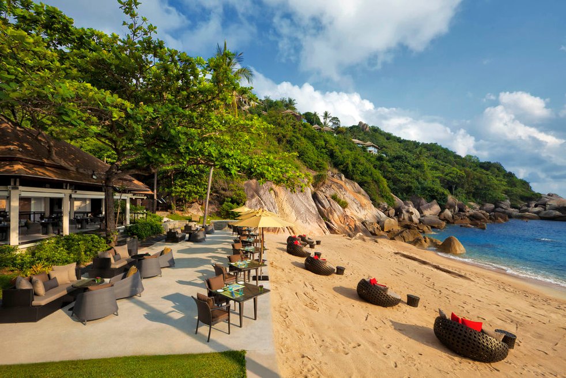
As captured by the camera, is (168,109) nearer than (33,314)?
No

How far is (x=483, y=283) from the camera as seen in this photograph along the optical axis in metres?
14.9

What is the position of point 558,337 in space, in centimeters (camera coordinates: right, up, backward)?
(930, -502, -880)

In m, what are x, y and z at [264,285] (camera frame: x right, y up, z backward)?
(-0.66, -3.49, -9.45)

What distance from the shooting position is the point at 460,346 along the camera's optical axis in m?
6.64

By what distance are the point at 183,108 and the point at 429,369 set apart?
485 inches

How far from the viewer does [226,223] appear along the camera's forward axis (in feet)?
80.8

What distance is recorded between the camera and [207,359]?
4922 millimetres

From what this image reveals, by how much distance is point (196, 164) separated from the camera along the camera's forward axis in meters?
13.3

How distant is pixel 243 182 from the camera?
30.5 m

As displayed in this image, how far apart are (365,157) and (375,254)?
143ft

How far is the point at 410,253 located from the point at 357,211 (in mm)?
14664

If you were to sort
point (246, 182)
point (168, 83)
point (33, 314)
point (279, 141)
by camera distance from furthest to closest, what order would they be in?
1. point (279, 141)
2. point (246, 182)
3. point (168, 83)
4. point (33, 314)

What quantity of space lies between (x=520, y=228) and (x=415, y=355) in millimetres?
58480

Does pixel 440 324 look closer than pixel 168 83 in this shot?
Yes

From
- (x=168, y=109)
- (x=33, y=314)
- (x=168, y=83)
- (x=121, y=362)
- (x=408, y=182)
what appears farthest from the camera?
(x=408, y=182)

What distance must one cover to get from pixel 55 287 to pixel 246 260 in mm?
5818

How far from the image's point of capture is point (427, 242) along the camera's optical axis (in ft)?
92.9

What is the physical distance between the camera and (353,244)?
72.7ft

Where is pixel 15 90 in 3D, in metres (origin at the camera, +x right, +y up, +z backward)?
(-7.17, 2.65, -7.00)

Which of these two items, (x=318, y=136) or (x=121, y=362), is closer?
(x=121, y=362)

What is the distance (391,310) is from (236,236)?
12.6 metres

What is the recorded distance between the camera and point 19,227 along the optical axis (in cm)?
1491
